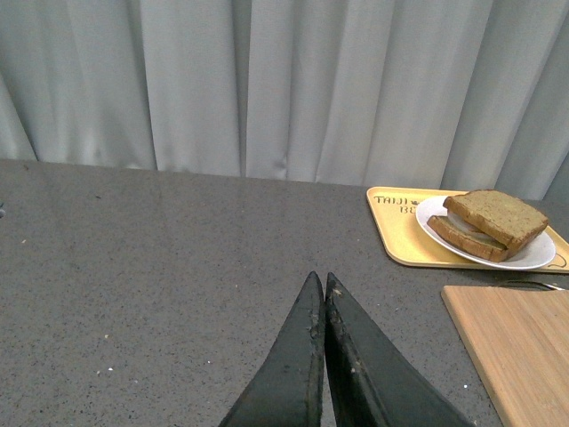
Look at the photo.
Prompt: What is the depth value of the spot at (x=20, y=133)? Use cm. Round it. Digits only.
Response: 71

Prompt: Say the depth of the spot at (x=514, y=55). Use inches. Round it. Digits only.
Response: 23

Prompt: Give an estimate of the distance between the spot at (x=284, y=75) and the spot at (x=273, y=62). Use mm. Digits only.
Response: 28

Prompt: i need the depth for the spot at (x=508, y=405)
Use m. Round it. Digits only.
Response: 0.33

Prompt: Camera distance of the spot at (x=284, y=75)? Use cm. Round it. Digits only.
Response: 62

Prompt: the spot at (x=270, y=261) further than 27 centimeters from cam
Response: Yes.

